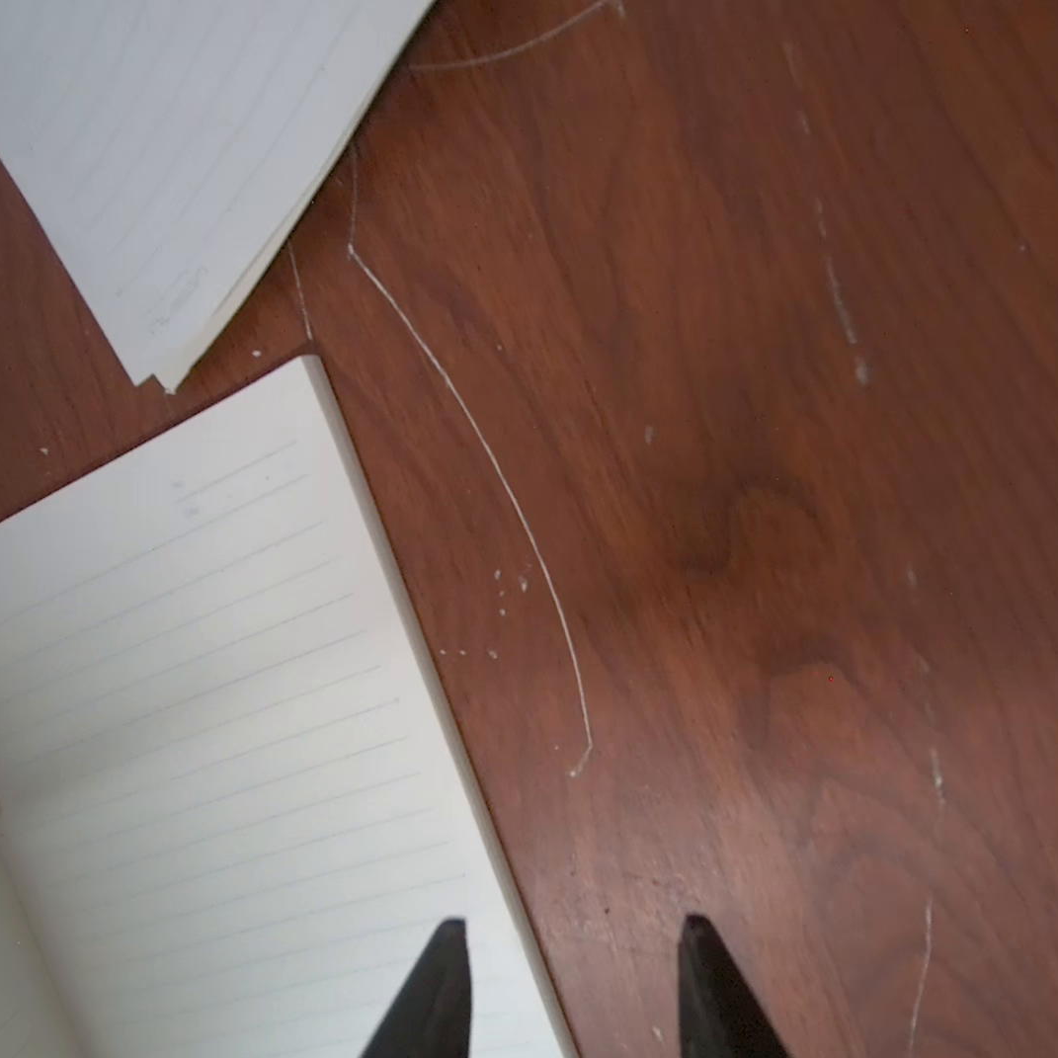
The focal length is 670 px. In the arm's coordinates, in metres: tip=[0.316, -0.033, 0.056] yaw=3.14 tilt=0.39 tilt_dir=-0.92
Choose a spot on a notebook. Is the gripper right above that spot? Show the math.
Notebook: at (75, 817)
Going straight down, the gripper lands at: (646, 807)
Offset right in the image ≈ -0.156 m
Offset up in the image ≈ -0.022 m
Image right, in the arm's axes = (cos(yaw), sin(yaw)) = (cos(3.14), sin(3.14)) = (-1.000, 0.002)
Image up, in the arm's axes = (-sin(yaw), cos(yaw)) = (-0.002, -1.000)
Move = offset right × image right + offset up × image up = -0.156 × (-1.000, 0.002) + (-0.022) × (-0.002, -1.000) = (0.156, 0.022) m
New position = tip + move = (0.316, -0.033) + (0.156, 0.022) = (0.472, -0.011) m
Distance to move = √(0.156² + 0.022²) = 0.158 m
Lined up (within 0.02 m)? 0.158 ≥ 0.02, so no
